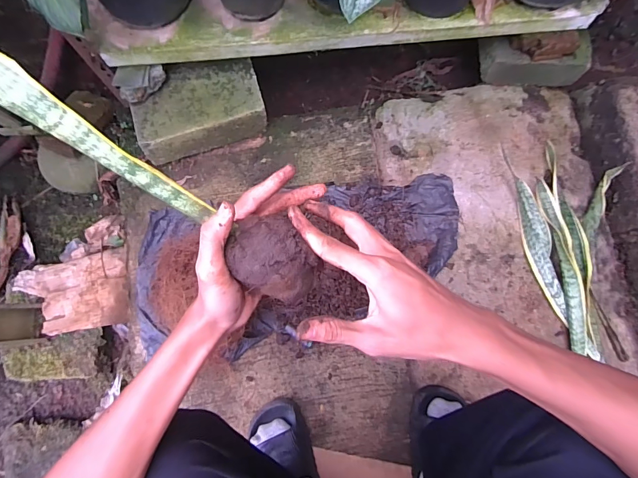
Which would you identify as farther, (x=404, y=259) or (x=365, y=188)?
(x=365, y=188)

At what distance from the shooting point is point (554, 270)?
0.72m

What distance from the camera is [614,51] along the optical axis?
40.35 inches

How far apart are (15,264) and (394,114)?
93.5 centimetres

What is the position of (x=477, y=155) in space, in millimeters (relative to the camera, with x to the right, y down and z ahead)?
(346, -183, 808)

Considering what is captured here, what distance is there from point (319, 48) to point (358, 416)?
71.0cm

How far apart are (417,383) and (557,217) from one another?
43.4 centimetres

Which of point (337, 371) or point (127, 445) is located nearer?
point (127, 445)

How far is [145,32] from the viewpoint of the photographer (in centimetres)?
70.9

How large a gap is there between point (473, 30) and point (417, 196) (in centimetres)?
33.8

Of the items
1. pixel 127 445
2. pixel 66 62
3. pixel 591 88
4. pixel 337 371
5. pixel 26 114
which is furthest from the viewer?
pixel 66 62

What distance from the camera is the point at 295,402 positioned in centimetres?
69.7

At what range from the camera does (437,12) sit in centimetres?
71.0

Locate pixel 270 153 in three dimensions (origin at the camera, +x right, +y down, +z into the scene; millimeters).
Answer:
(-106, -188, 813)

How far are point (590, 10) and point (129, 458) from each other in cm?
100.6

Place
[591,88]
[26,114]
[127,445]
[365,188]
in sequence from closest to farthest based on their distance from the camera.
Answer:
[26,114], [127,445], [365,188], [591,88]

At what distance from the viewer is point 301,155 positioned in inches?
31.98

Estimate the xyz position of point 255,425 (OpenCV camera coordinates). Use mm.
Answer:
(-115, 339, 672)

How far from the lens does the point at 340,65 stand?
3.127 feet

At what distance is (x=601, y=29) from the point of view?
1003 mm

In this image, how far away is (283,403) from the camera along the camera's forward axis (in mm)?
678

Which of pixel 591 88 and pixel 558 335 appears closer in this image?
pixel 558 335

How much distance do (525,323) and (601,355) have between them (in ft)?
0.47
